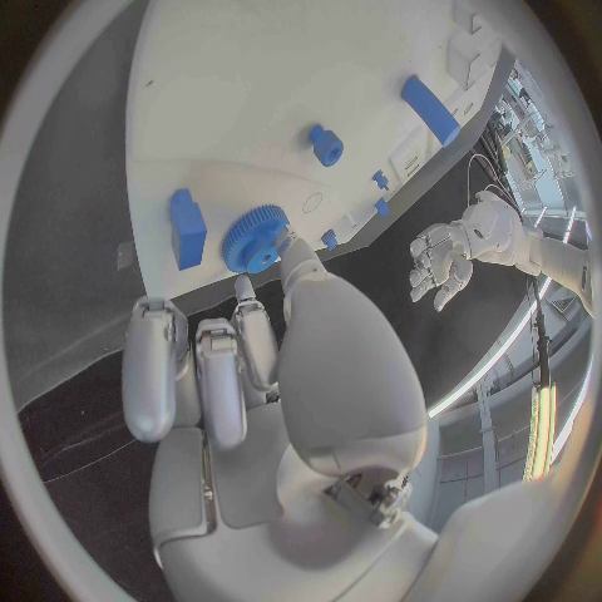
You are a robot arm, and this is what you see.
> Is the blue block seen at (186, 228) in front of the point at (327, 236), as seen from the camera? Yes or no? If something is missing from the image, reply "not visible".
yes
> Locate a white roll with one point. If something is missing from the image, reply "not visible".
not visible
